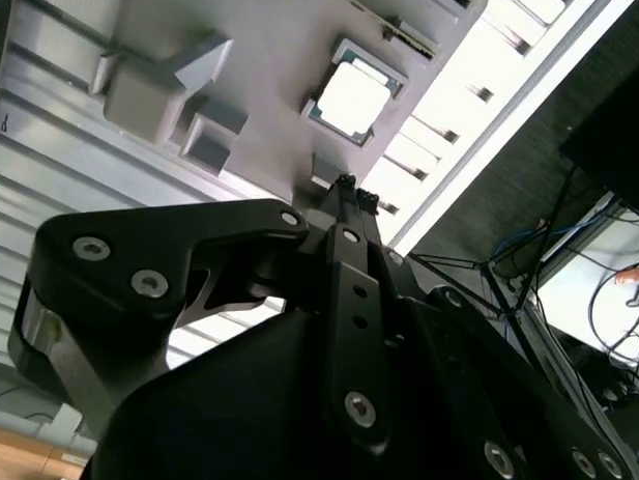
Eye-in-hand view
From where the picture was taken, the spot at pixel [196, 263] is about 9 centimeters away.
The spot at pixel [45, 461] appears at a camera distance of 81 centimeters.
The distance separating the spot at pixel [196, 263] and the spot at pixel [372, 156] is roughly 27 centimeters.
